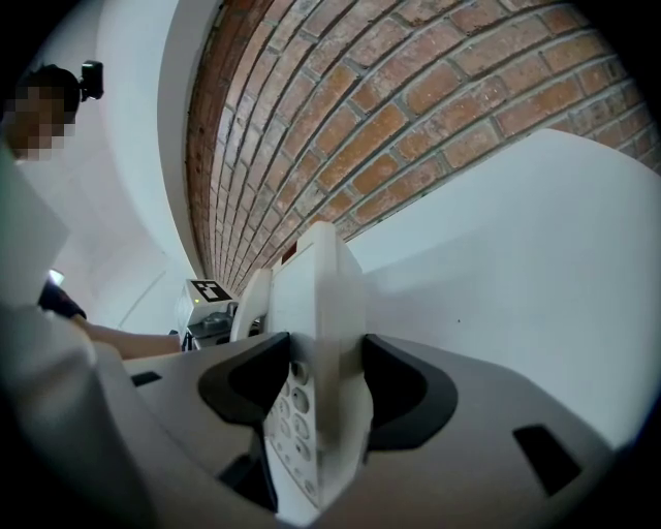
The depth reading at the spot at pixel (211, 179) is 50 cm.
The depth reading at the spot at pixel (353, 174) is 31 cm.
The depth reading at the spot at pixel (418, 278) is 23 cm.
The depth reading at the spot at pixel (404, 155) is 24 cm.
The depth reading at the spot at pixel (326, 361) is 7 cm.
